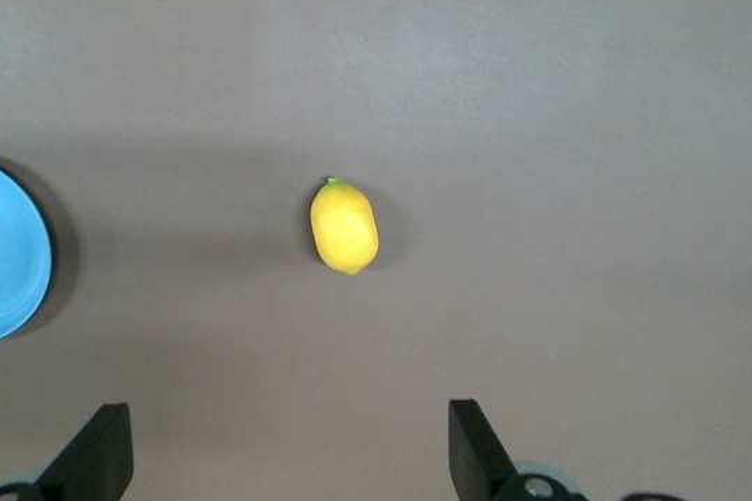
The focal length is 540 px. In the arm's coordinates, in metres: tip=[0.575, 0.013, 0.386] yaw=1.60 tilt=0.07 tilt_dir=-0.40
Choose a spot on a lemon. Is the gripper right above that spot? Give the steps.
Lemon: at (343, 226)
Going straight down, the gripper lands at: (322, 211)
Error right in the picture ≈ 0.020 m
Error up in the picture ≈ -0.013 m
Picture right, in the arm's axes = (cos(yaw), sin(yaw)) = (cos(1.60), sin(1.60)) = (-0.029, 1.000)
Picture up, in the arm's axes = (-sin(yaw), cos(yaw)) = (-1.000, -0.029)
Move = error right * picture right + error up * picture up = 0.020 * (-0.029, 1.000) + (-0.013) * (-1.000, -0.029) = (0.012, 0.020) m
Target = tip + move = (0.575, 0.013) + (0.012, 0.020) = (0.587, 0.033) m
Length of the move = sqrt(0.012^2 + 0.020^2) = 0.023 m
Lined up (within 0.02 m)? 0.023 >= 0.02, so no
